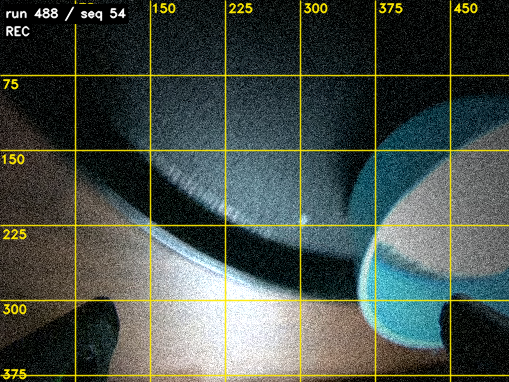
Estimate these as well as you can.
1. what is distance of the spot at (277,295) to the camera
about 200 mm
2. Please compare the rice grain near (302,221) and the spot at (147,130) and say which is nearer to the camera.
the spot at (147,130)
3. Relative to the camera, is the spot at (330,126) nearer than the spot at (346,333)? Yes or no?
yes
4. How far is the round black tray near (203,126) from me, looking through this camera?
about 137 mm
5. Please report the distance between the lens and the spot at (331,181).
about 158 mm
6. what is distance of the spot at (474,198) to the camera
about 156 mm
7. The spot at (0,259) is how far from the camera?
about 163 mm
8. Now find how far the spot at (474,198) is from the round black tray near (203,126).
about 129 mm
